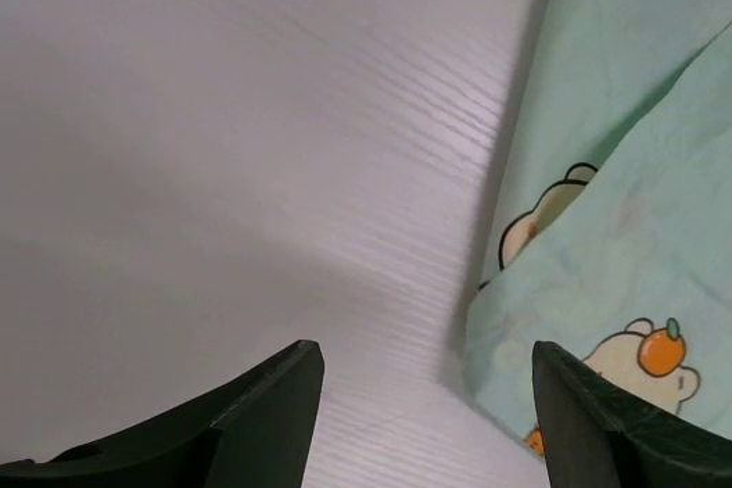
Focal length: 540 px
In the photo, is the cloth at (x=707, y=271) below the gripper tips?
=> No.
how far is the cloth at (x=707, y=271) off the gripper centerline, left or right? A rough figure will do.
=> It's 12 centimeters right.
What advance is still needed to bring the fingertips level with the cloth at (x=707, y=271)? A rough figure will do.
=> Around 7 centimeters forward.
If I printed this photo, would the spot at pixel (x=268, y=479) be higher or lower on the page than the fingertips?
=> In the photo, the spot at pixel (x=268, y=479) appears lower than the fingertips.
